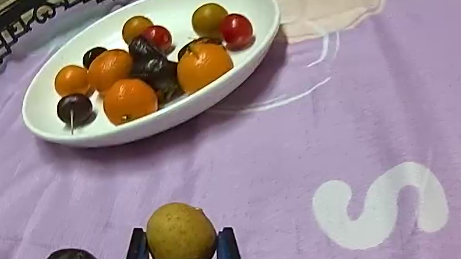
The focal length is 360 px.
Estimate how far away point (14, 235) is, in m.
0.243
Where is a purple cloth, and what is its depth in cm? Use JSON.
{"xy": [415, 72], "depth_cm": 21.3}
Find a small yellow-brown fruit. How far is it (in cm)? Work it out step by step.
Location: (182, 235)
Edge pixels: (147, 238), (215, 238)
Span in the image = 215 - 147 = 68 px
Real span ≈ 2.2 cm
Distance from the camera = focal length · real span / span in the image = 360 · 2.2 / 68 = 11.6 cm
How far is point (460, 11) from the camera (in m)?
0.237
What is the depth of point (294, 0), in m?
0.353
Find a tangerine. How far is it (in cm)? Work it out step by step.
Location: (130, 98)
Edge pixels: (103, 108), (154, 90)
Span in the image = √((154 - 103)² + (108 - 90)²) = 54 px
Real span ≈ 3.9 cm
Distance from the camera = focal length · real span / span in the image = 360 · 3.9 / 54 = 26.0 cm
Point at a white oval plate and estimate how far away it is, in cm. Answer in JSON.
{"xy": [169, 9], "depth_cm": 40.3}
